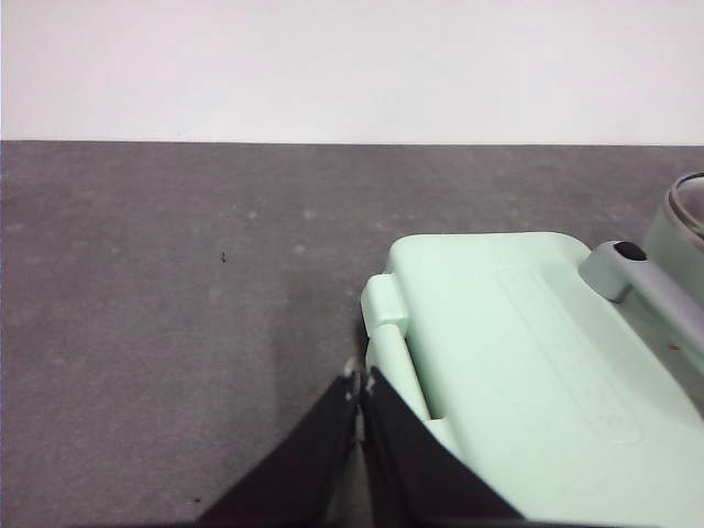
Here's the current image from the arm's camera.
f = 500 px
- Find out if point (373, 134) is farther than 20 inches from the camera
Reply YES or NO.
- YES
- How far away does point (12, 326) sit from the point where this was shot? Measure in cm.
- 39.1 centimeters
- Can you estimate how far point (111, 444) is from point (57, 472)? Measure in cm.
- 3.2 centimeters
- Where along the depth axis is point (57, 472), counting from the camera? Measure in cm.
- 30.2 centimeters
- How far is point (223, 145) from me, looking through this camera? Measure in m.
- 0.691 meters
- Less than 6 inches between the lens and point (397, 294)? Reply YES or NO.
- NO
